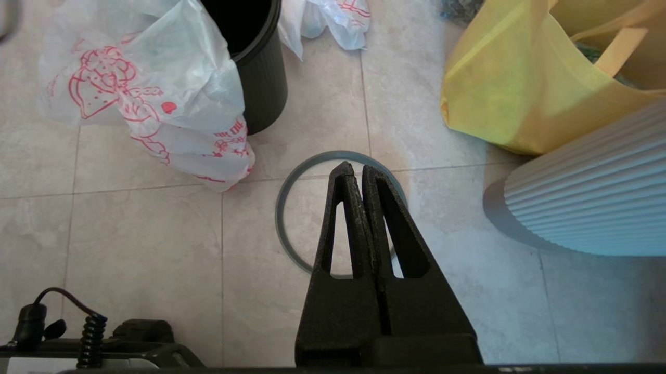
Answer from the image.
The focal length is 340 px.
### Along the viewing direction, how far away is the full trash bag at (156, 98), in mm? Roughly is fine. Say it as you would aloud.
three hundred eighty-two millimetres

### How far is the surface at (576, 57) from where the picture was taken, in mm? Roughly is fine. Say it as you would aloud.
three hundred eighty-two millimetres

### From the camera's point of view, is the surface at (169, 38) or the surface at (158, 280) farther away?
the surface at (158, 280)

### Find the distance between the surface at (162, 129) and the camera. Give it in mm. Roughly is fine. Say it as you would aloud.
four hundred thirteen millimetres

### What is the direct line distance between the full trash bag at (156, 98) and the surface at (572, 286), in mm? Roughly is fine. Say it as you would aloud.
seven hundred fifty-five millimetres

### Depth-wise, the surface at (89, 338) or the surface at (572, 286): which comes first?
the surface at (89, 338)

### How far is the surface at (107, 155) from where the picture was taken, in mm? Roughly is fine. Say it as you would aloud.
six hundred eighty-six millimetres

